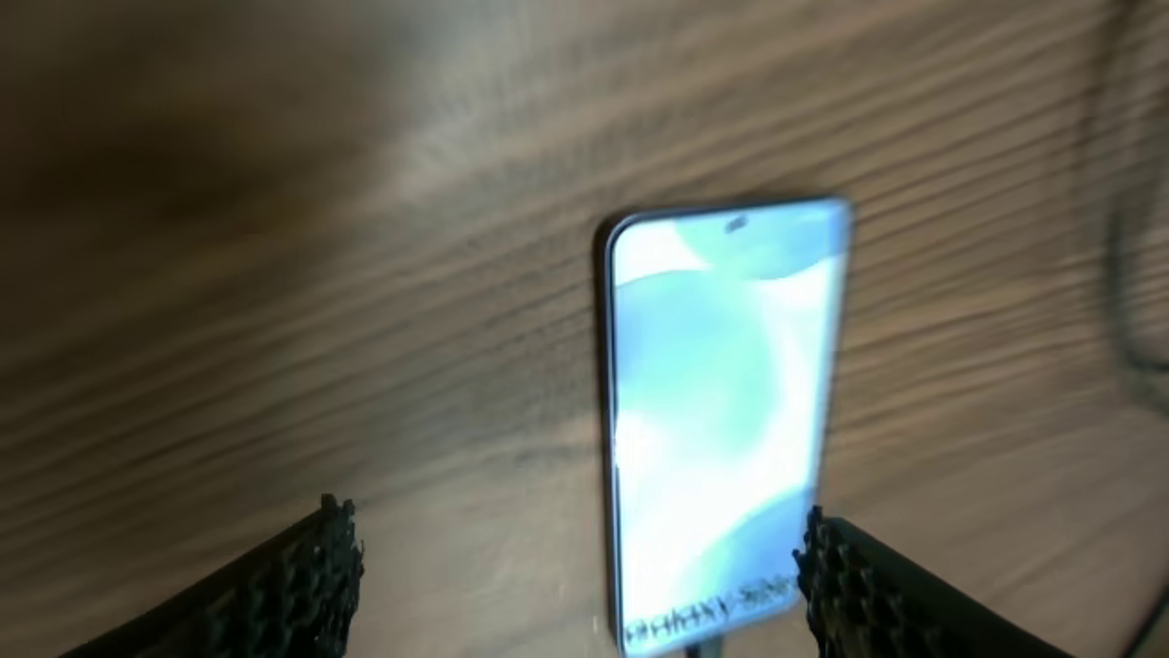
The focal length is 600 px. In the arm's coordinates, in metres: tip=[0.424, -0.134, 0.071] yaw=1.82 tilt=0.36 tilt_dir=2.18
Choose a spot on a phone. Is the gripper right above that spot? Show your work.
Phone: pixel (720, 276)
Spot straight below the gripper: (492, 368)
Gap right in the image ≈ 0.064 m
Gap up in the image ≈ 0.023 m
Image right, in the arm's axes = (cos(yaw), sin(yaw)) = (cos(1.82), sin(1.82)) = (-0.247, 0.969)
Image up, in the arm's axes = (-sin(yaw), cos(yaw)) = (-0.969, -0.247)
Move = gap right × image right + gap up × image up = 0.064 × (-0.247, 0.969) + 0.023 × (-0.969, -0.247) = (-0.038, 0.056) m
Target = tip + move = (0.424, -0.134) + (-0.038, 0.056) = (0.386, -0.078) m
Length of the move = √((-0.038)² + 0.056²) = 0.068 m
Lined up (within 0.02 m)? 0.068 ≥ 0.02, so no
